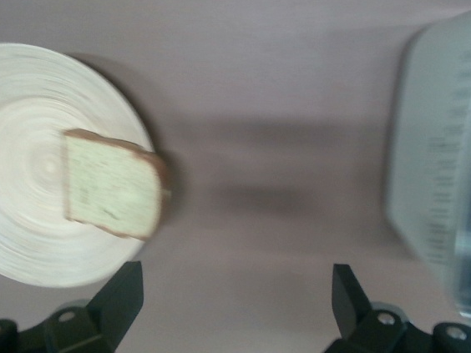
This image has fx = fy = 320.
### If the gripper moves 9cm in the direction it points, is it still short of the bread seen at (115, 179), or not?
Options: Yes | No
Yes

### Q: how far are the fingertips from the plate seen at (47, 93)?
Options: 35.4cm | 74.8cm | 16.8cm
35.4cm

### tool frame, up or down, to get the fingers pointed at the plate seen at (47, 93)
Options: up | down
up

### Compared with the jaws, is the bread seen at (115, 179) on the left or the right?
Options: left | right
left

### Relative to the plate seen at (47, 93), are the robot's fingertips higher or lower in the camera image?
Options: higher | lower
lower

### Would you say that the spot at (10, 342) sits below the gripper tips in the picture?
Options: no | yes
yes

